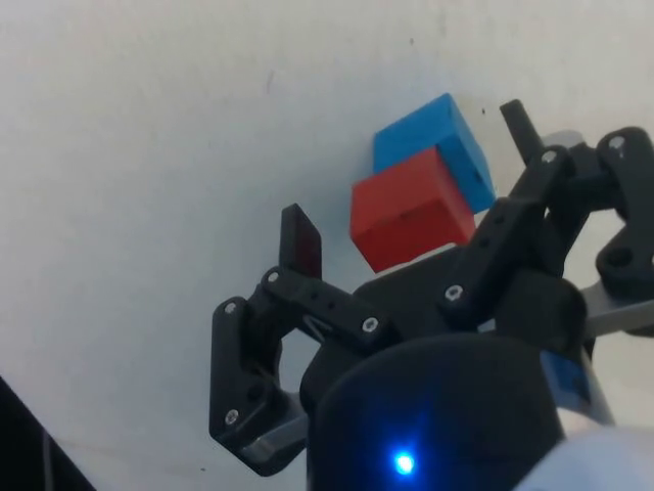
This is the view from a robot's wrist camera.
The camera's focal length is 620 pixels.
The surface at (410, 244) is 10 cm above the table.
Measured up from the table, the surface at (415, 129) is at 2 cm.
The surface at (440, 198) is 10 cm above the table.
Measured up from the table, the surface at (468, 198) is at 5 cm.
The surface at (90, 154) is 0 cm above the table.
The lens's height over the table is 34 cm.
